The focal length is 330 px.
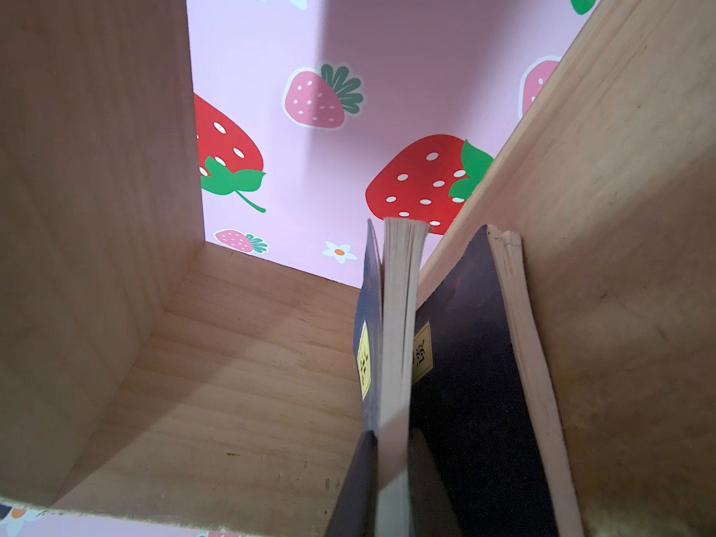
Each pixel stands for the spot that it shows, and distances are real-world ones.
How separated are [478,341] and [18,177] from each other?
0.602 ft

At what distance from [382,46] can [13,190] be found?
0.908 feet

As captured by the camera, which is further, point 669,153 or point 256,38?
point 256,38

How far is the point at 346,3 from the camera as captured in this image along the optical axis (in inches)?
10.90

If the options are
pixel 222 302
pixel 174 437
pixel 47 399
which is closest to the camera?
pixel 47 399

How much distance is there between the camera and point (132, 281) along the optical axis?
0.731 ft

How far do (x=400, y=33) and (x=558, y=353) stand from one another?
281 mm

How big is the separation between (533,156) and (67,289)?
0.241 meters

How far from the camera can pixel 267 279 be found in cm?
33.0

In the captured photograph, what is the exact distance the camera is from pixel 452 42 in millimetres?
277

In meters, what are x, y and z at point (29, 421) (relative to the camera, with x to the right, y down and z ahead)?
(-0.150, 0.066, 0.169)

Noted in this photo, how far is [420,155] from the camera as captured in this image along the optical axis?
38.4 cm

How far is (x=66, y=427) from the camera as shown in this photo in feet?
0.654

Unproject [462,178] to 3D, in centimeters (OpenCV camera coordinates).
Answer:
(13.2, -10.5, 39.4)

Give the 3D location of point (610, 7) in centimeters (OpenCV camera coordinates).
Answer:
(12.0, -11.6, 14.1)

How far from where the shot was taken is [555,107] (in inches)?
6.45

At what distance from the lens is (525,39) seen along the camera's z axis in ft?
0.854

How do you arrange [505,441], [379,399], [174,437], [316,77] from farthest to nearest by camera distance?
[316,77] → [174,437] → [505,441] → [379,399]

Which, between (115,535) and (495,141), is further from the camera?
(115,535)

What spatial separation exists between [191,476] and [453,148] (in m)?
0.363

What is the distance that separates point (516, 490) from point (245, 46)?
0.388 meters

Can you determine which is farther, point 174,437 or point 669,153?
point 174,437

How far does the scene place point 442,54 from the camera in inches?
11.36
